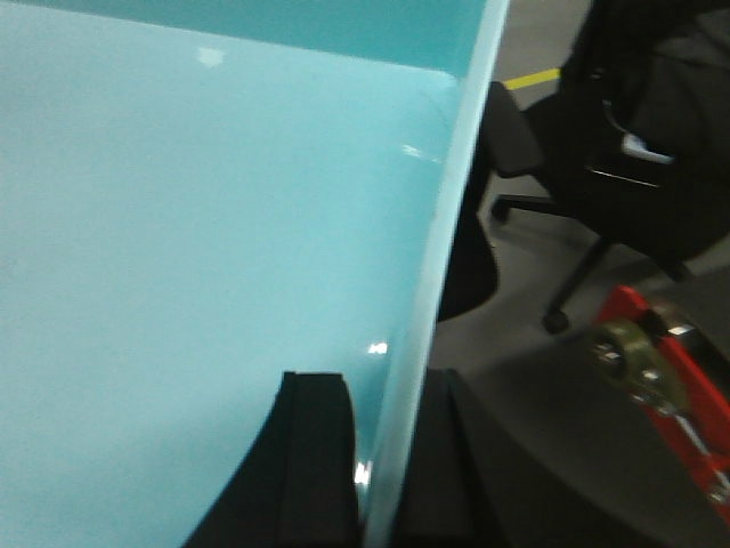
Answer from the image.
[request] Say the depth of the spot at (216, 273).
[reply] It's about 21.6 cm away.
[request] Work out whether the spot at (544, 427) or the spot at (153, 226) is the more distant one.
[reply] It would be the spot at (544, 427).
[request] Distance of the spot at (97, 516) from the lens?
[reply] The camera is 18.1 cm from the spot at (97, 516).
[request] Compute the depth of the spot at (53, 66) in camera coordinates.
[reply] Looks like 23.0 cm.
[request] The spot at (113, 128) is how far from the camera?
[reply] It's roughly 22.2 cm from the lens.
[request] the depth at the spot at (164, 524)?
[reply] About 17.9 cm from the camera.
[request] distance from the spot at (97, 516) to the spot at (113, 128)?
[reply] Straight line: 14.0 cm.
